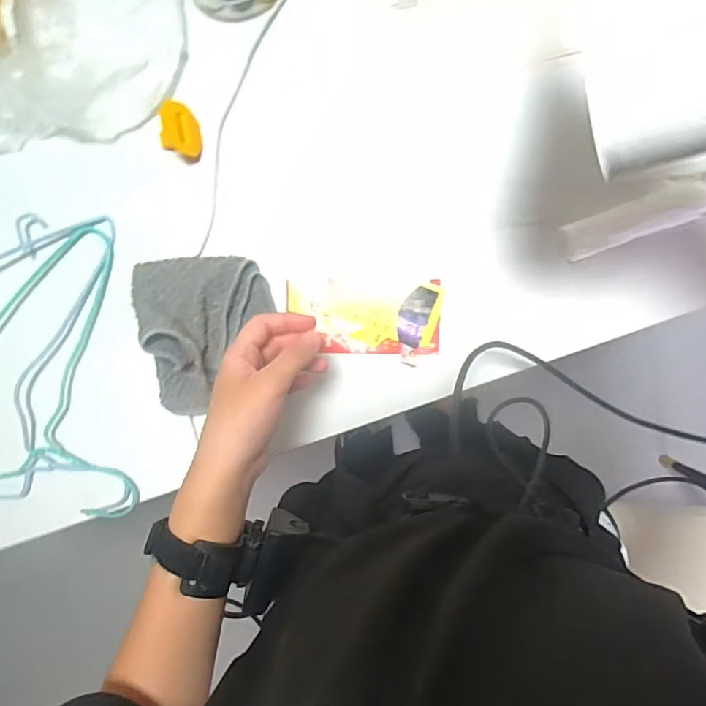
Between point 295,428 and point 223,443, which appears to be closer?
point 223,443

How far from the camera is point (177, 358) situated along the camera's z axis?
450mm

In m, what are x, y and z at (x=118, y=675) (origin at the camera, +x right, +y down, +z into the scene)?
(-0.140, 0.192, 0.286)

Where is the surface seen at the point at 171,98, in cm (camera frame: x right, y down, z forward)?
(-16.3, -22.4, 48.3)

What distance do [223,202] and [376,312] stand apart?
0.173 metres

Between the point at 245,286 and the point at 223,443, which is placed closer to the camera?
the point at 223,443

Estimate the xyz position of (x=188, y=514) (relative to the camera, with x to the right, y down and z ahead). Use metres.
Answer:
(-0.101, 0.099, 0.306)

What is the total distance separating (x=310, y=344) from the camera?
0.350 meters

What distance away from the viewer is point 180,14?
0.483 meters

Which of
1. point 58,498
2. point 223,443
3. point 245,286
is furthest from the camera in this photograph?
point 58,498

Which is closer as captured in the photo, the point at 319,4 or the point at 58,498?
the point at 319,4

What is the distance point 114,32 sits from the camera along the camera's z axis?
0.484m

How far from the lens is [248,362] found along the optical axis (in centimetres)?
34.0

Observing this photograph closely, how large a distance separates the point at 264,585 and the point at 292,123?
38.6cm

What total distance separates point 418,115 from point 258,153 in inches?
5.70

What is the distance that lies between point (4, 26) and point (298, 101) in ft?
0.854

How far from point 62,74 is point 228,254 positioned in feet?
0.637

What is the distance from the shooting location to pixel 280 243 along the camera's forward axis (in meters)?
0.485

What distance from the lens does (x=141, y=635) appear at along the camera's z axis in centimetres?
29.4

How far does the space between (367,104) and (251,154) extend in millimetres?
111

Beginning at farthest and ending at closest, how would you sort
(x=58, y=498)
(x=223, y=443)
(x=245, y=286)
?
(x=58, y=498), (x=245, y=286), (x=223, y=443)

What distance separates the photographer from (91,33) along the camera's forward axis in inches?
19.60

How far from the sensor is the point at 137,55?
0.481 m
